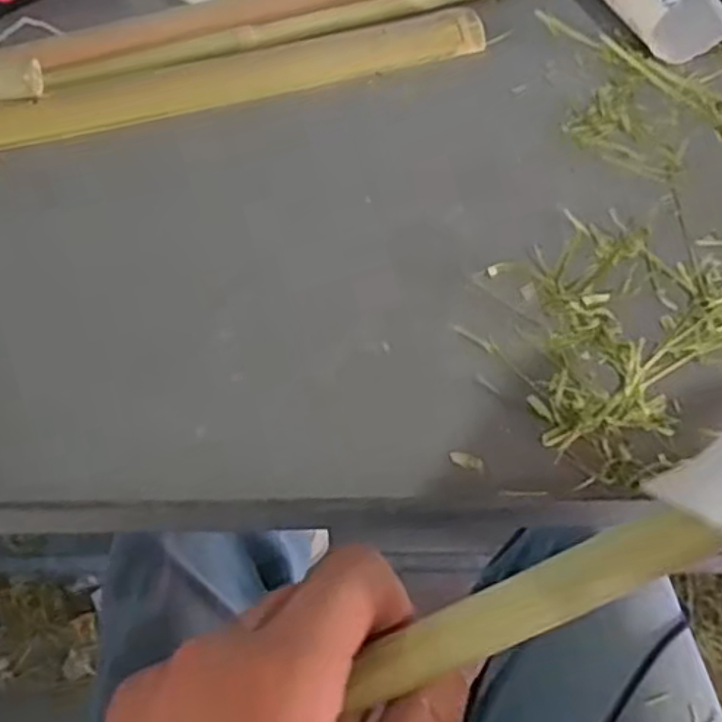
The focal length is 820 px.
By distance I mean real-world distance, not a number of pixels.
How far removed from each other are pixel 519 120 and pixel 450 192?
0.078m

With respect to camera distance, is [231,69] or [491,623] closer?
[491,623]

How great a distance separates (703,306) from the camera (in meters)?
0.397

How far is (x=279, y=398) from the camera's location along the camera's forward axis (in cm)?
35.7

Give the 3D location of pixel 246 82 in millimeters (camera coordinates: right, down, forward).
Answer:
(-69, -168, 481)

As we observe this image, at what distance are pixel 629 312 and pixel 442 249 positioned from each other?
9.4 centimetres

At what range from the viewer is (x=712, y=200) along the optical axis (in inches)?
17.45

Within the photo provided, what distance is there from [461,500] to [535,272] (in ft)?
0.433

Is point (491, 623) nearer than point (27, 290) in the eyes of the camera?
Yes

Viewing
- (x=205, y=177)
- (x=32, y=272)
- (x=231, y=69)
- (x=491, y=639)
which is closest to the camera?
(x=491, y=639)

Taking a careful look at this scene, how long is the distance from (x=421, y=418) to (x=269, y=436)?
0.215ft

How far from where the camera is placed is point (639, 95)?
0.497 meters

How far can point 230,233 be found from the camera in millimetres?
412

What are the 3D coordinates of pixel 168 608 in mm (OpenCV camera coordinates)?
(-139, 178, 593)

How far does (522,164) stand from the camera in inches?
17.97

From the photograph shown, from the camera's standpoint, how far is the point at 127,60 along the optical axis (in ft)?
1.558

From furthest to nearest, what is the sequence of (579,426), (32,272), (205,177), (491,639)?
(205,177), (32,272), (579,426), (491,639)

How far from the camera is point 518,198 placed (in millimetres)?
440

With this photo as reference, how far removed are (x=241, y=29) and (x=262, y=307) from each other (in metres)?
0.216

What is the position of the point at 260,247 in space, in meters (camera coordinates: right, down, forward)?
(-0.051, -0.057, 0.408)

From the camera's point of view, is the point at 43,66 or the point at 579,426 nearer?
the point at 579,426

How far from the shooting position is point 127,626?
582 mm

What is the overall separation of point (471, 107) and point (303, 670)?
1.190 ft
